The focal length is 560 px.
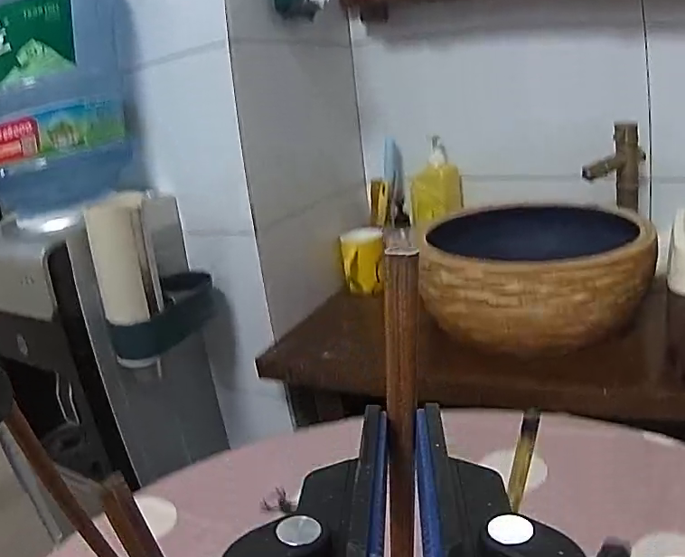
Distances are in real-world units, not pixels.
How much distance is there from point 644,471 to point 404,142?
2.665 ft

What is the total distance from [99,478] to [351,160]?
30.32 inches

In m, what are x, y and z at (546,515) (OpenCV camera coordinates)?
(0.179, 0.215, 0.444)

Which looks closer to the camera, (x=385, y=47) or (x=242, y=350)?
(x=242, y=350)

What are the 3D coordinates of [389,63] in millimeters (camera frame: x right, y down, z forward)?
(89, -434, 1064)

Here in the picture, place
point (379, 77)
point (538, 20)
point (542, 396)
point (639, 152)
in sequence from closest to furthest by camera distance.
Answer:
point (542, 396) < point (639, 152) < point (538, 20) < point (379, 77)

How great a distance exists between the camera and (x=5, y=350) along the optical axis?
833 mm

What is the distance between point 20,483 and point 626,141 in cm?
131.1

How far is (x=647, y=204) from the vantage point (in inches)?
36.54

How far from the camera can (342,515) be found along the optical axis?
0.289ft

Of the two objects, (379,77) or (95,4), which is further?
(379,77)

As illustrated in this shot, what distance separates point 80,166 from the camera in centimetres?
76.5

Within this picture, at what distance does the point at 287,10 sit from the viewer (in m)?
0.837

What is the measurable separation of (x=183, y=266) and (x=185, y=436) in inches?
11.89

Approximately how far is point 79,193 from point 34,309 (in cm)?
19.0

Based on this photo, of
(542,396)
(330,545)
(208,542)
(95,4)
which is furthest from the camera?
(95,4)

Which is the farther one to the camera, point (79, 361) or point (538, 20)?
point (538, 20)

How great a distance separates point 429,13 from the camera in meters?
0.992

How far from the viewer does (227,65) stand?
776 mm

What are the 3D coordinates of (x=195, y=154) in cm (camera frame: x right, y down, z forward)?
(-23.7, -19.7, 85.6)

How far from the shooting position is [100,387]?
30.36 inches

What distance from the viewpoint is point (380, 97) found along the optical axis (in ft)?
3.597

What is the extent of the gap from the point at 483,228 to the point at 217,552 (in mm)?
689
